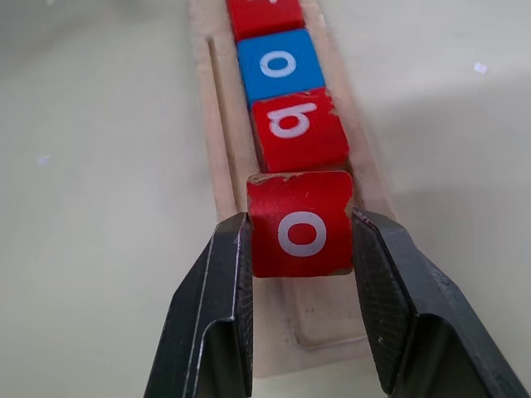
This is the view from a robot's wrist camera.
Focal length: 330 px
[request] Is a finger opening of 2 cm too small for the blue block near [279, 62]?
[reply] yes
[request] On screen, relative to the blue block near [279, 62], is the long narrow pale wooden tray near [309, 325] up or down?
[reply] down
